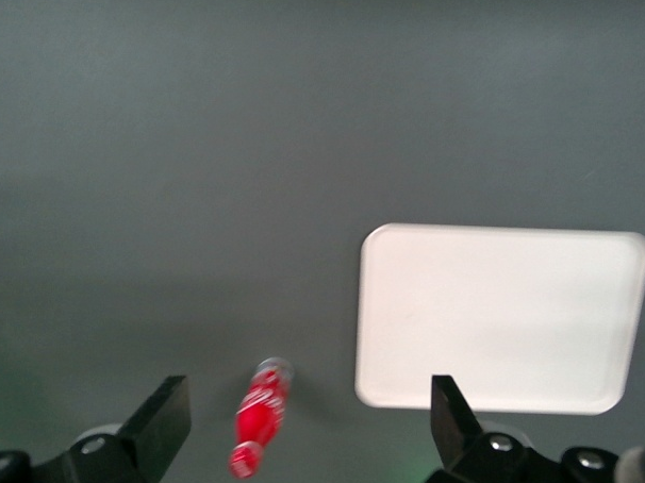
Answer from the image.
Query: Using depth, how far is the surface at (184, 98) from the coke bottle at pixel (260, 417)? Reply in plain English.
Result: The coke bottle at pixel (260, 417) lies at a distance from the surface at (184, 98) of about 0.405 metres.
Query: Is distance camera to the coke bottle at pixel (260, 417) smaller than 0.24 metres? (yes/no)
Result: No
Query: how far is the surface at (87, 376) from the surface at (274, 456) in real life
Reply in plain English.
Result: The real-world distance between the surface at (274, 456) and the surface at (87, 376) is approximately 0.303 metres.
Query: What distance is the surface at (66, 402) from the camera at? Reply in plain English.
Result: The surface at (66, 402) is at a depth of 0.617 metres.
